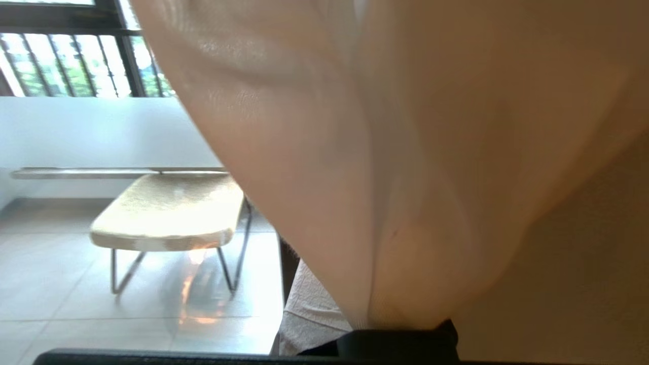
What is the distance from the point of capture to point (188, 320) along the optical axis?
1.309 meters

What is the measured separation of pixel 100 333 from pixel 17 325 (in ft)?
1.154

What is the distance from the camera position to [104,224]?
1.187 m

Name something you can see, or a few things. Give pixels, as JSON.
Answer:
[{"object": "curtains", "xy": [405, 178]}]

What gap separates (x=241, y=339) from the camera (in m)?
1.241

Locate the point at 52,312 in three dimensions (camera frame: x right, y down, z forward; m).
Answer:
(-1.177, 0.524, 1.363)

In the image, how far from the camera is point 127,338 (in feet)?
4.131

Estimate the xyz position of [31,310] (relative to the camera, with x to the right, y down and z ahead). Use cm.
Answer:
(-126.7, 51.8, 136.5)

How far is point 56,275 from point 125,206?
24.29 inches

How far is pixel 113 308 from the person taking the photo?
1320 millimetres

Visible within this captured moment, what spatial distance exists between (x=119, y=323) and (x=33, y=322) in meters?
0.382

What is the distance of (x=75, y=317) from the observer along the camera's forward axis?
1.344m

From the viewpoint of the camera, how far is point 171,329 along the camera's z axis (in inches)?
50.32

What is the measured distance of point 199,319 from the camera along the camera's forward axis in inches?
51.55

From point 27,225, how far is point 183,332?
115.7cm
